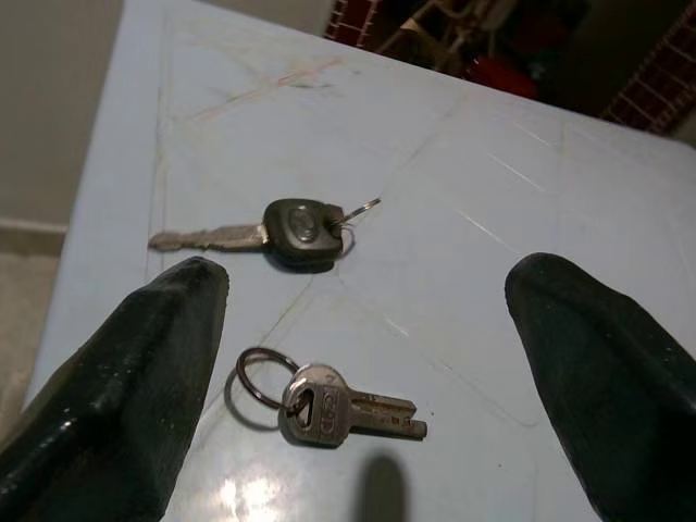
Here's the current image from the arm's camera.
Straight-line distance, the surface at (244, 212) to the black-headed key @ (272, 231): 24 mm.
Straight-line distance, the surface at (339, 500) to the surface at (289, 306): 69 mm.
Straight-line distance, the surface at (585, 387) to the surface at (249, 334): 109 mm.
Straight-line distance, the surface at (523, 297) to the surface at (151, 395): 73 mm.
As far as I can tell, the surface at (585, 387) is 73 mm from the camera.
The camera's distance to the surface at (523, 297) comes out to 93 mm.
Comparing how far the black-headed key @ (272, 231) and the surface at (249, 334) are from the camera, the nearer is the surface at (249, 334).
